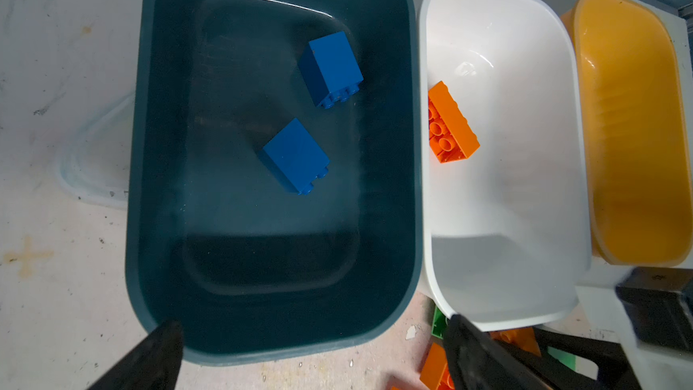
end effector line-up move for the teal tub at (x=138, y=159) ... Left: 8 centimetres, then up: 3 centimetres
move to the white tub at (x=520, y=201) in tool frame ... Right: 21 centimetres, then down: 5 centimetres, then forward: 16 centimetres
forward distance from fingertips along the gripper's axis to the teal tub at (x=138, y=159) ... 6 centimetres
